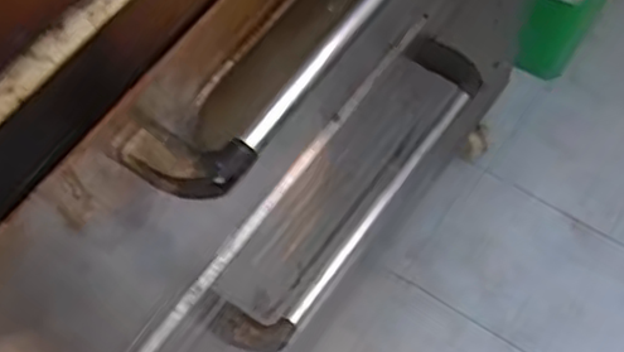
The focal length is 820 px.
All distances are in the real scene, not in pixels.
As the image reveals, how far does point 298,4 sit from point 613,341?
1128mm

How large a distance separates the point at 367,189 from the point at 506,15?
66.2 centimetres

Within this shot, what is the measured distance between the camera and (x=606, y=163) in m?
1.662

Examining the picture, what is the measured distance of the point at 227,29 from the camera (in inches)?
25.15

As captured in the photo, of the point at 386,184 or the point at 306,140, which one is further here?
the point at 386,184

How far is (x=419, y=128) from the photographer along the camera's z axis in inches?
41.98

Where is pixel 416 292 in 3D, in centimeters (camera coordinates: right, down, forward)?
(20.1, 22.2, 154.6)

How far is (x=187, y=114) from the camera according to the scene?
63.4 centimetres

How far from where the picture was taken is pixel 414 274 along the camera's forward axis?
1558 millimetres

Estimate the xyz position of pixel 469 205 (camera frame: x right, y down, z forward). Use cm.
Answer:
(31.6, 5.9, 162.4)

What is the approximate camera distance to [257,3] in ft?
2.145

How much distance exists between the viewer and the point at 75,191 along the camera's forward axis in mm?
574

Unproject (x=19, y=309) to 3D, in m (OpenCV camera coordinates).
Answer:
(-0.215, 0.099, 0.610)

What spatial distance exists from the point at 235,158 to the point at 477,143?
112.1 cm

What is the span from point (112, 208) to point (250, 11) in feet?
0.610

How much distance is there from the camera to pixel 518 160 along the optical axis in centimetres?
164.9

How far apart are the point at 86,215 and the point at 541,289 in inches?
46.06

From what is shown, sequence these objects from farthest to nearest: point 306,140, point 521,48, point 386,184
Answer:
point 521,48, point 386,184, point 306,140

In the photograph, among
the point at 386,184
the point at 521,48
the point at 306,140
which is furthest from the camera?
the point at 521,48

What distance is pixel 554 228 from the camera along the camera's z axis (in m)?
1.625

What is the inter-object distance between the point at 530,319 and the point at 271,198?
2.764 ft

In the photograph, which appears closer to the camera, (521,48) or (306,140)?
(306,140)
